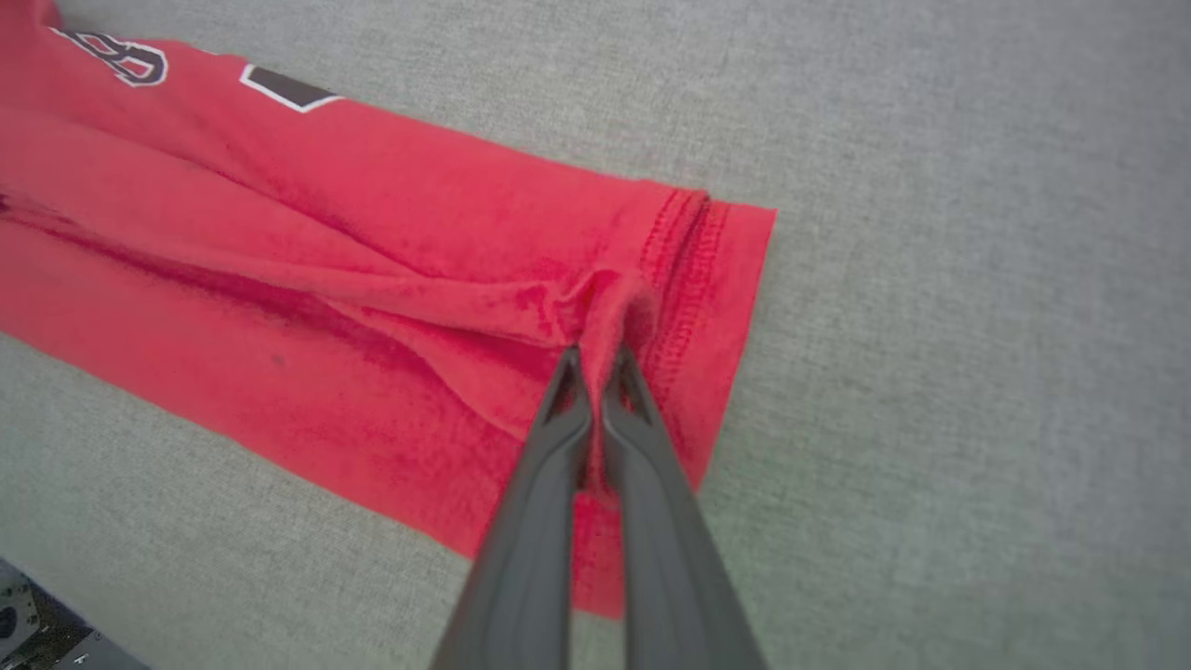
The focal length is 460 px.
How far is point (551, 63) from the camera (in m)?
0.162
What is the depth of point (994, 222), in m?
0.131
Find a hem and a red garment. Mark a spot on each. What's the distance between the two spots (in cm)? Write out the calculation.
Hem: pixel (707, 279), depth ≈ 11.5 cm
Red garment: pixel (372, 279), depth ≈ 13.5 cm
Offset in the image plane ≈ 9.4 cm
Depth offset = 13.5 − 11.5 = 2.0 cm
Distance = √(offset in the image plane² + depth offset²) = √(9.4² + 2.0²) = 9.6 cm
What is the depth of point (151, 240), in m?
0.149
